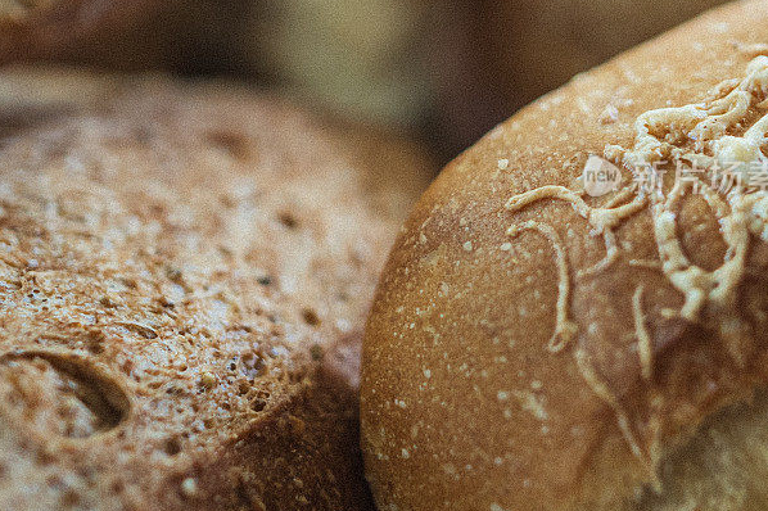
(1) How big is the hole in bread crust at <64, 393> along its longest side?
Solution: Maybe 1.7cm.
